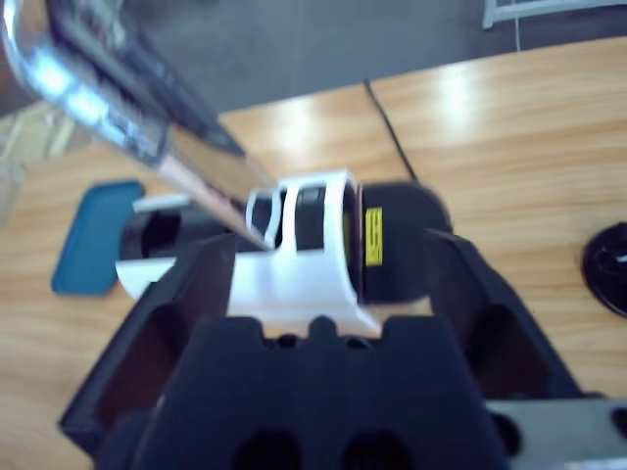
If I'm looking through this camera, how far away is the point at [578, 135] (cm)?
Its depth is about 37.6 cm.
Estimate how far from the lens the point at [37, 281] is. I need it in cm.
57.1 cm.
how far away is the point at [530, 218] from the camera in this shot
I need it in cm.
Close to 35.9 cm.
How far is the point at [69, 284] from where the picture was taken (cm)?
I'd estimate 54.0 cm.
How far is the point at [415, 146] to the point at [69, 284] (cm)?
It comes to 66.3 cm.
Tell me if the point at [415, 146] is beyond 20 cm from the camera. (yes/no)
yes
